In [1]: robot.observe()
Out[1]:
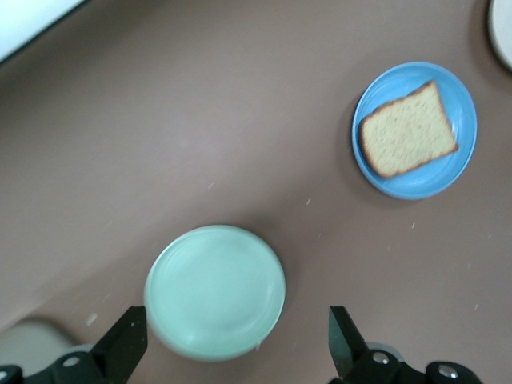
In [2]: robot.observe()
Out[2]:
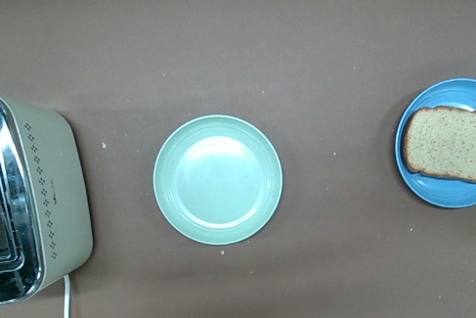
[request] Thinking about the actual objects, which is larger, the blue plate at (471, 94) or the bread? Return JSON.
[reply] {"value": "blue plate"}
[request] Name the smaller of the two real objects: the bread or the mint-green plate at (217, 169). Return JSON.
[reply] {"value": "bread"}
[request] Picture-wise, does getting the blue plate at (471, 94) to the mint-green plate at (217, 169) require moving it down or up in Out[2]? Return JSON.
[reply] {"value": "down"}
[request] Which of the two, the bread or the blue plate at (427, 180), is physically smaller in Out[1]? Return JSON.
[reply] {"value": "bread"}
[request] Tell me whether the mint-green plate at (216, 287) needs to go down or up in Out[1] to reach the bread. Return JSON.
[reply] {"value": "up"}
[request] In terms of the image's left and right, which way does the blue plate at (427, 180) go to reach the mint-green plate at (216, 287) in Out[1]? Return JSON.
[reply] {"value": "left"}
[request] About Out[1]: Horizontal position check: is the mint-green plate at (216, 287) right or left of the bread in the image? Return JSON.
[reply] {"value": "left"}
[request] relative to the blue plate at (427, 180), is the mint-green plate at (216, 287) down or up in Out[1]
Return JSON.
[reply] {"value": "down"}
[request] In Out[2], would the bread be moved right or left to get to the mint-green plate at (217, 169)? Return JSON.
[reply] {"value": "left"}
